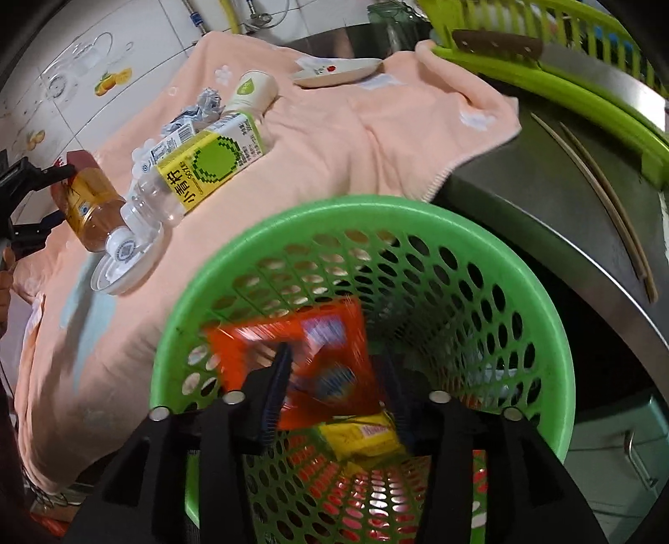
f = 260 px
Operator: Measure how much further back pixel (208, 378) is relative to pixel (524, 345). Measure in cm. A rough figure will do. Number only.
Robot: 5
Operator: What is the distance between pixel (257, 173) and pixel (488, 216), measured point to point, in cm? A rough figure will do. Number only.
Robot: 19
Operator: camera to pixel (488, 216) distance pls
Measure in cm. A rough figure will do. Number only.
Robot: 15
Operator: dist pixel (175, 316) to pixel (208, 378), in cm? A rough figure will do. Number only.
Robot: 6
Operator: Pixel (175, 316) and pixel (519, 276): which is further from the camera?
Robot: pixel (175, 316)
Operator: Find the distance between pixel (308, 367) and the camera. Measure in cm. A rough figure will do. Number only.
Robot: 13
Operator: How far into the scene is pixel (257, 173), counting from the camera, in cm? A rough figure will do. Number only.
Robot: 21
